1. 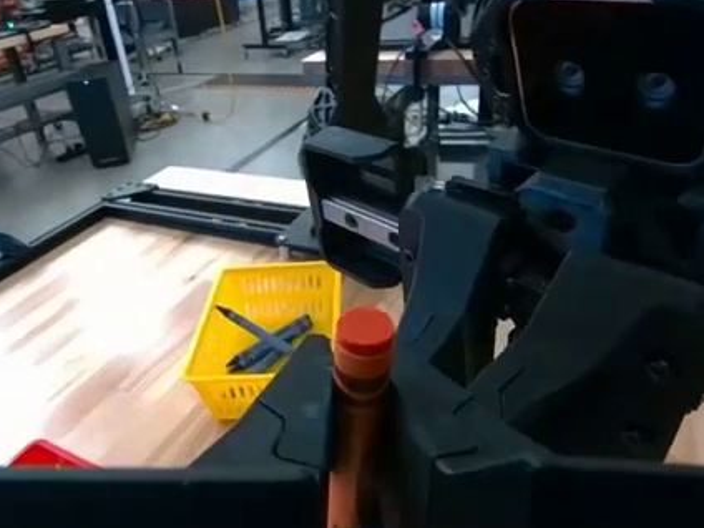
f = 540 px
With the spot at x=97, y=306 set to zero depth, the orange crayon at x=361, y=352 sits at -18.9 inches.
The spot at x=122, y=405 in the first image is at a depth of 16.9 inches.
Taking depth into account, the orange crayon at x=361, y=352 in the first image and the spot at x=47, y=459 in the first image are 13.0 inches apart.
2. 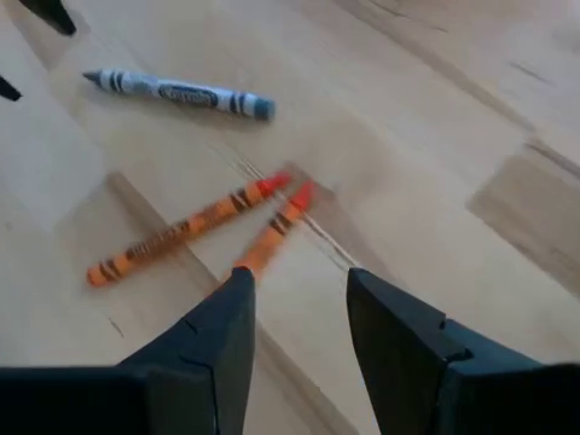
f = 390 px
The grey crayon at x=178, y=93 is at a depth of 6.8 inches.
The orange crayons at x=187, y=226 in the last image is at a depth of 6.3 inches.
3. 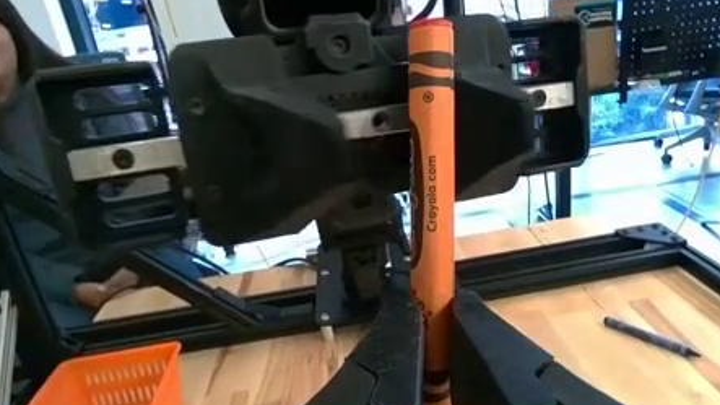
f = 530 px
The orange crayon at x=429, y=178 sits 3.8 inches from the camera.
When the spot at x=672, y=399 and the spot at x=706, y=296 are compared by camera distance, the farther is the spot at x=706, y=296.
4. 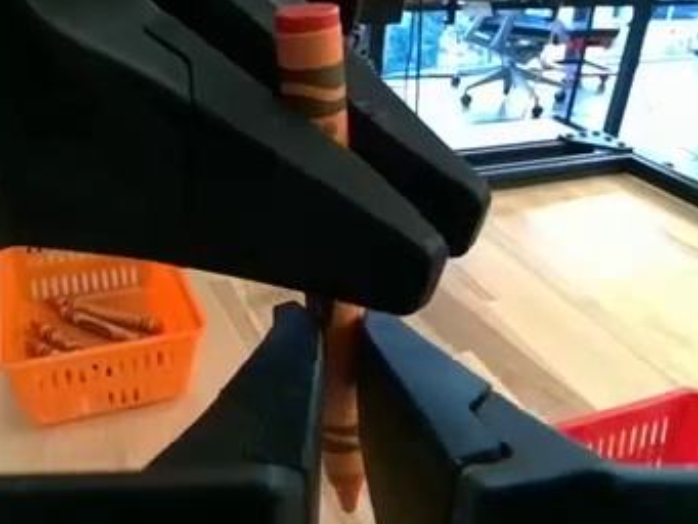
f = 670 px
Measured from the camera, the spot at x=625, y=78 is 133.7 inches away.
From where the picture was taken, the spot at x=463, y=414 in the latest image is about 2.8 inches away.
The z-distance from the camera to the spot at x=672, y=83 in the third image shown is 82.5 inches.
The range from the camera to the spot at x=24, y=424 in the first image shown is 16.3 inches.
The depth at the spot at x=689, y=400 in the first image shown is 4.6 inches.
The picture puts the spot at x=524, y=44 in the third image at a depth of 7.7 inches.
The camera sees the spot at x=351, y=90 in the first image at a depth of 15.3 inches.
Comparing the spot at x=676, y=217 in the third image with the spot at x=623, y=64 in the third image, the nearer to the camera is the spot at x=623, y=64 in the third image.
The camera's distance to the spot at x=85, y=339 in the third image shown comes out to 24.6 inches.
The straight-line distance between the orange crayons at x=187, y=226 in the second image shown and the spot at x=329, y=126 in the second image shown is 2.9 inches.
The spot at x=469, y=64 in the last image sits 157.3 inches from the camera.
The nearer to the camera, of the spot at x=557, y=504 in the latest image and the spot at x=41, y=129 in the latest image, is the spot at x=557, y=504 in the latest image.
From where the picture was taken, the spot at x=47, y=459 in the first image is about 12.6 inches away.
